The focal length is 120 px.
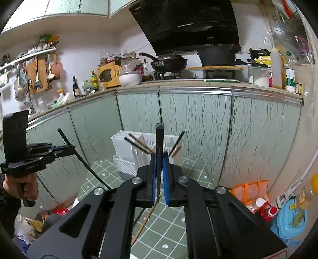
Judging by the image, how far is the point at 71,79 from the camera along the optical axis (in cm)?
106.5

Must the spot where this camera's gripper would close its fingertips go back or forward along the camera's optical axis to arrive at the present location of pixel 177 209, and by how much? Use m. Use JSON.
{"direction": "forward", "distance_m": 0.187}

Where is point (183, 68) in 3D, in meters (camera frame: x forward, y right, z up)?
(0.932, 0.217, 0.497)

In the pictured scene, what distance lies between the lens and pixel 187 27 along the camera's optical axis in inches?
31.02

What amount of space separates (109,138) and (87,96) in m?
0.43

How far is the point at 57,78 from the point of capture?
82.7 centimetres

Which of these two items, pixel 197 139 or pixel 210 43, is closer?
pixel 197 139

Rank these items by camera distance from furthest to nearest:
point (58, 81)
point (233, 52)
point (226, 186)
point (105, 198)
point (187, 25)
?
point (58, 81) → point (187, 25) → point (226, 186) → point (233, 52) → point (105, 198)

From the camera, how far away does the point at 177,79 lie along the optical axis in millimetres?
748

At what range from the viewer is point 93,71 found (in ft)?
4.12

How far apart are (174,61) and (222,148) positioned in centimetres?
71.8

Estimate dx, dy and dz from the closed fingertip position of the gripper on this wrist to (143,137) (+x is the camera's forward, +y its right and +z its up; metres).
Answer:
(0.298, -0.052, 0.003)

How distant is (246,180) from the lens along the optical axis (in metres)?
0.59

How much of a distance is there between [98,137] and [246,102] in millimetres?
1061

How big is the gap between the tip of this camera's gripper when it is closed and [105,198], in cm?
7.5

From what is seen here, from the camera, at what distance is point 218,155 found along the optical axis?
68.2 centimetres

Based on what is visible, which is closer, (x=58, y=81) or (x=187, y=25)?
(x=187, y=25)

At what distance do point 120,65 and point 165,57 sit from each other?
0.54 metres

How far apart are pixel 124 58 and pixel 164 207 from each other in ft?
4.32

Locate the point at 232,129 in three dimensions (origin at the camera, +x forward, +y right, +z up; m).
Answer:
(0.564, 0.400, -0.009)

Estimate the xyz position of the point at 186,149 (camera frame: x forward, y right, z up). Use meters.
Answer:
(0.816, 0.198, -0.156)

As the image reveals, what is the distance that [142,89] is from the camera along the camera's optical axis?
83.3 cm

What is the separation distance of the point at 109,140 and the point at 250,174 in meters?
1.14

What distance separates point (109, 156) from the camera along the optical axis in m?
1.06

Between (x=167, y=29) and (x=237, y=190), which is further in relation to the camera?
(x=167, y=29)

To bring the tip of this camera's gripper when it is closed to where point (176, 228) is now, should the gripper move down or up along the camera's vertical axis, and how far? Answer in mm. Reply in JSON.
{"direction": "down", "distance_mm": 250}

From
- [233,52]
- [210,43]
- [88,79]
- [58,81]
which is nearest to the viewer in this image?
[233,52]
